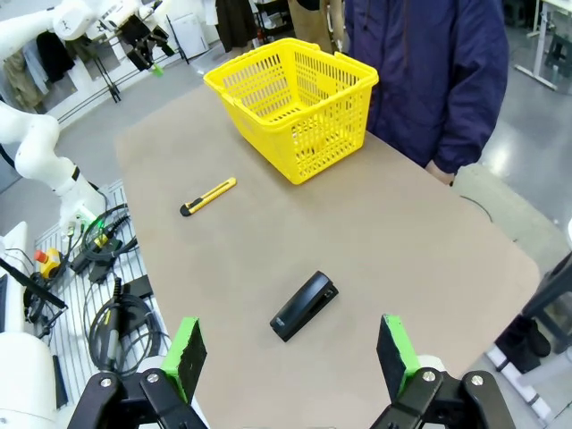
Operator: In this picture, how far from the camera is pixel x=155, y=54?
Robot: Estimated at 3607 millimetres.
Operator: In this picture, how far from the camera is pixel x=206, y=92?
Robot: Estimated at 1071 millimetres.
Operator: In this picture, how far from the camera is pixel x=284, y=157?
Robot: Estimated at 615 millimetres.
Operator: In this picture, how far from the camera is pixel x=423, y=57?
Robot: Estimated at 622 millimetres.
Operator: In this picture, how far from the camera is pixel x=26, y=145?
Robot: Estimated at 681 millimetres.
